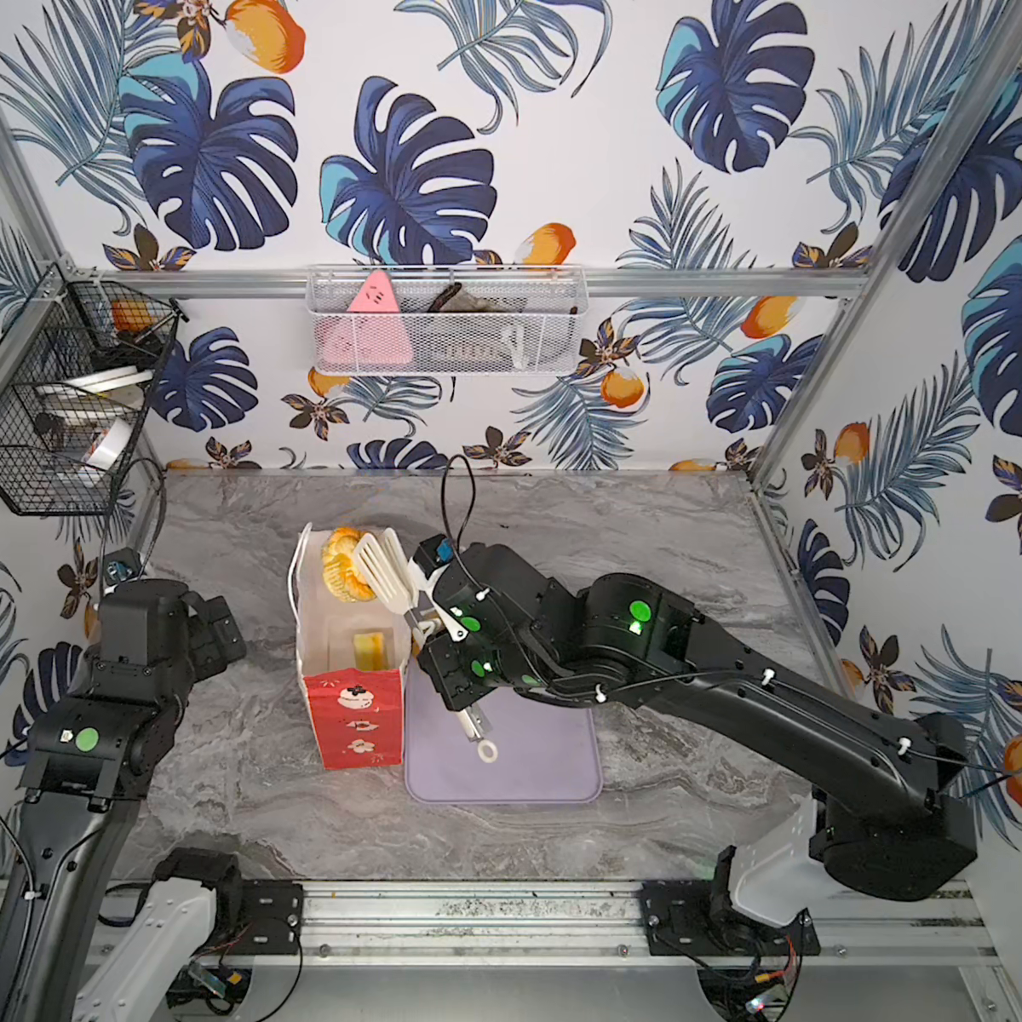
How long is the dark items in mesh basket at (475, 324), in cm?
18.0
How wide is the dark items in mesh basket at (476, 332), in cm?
11.1
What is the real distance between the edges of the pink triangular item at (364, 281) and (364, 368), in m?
0.119
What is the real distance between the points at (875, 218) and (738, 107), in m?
0.281
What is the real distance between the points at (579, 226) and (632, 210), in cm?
7.3
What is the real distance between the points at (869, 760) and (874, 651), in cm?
67.8
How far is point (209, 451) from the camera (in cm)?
123.6
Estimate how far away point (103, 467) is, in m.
0.755
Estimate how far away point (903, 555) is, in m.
0.897
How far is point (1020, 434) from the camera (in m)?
0.720
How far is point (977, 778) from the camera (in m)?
0.771
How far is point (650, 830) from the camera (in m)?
0.832
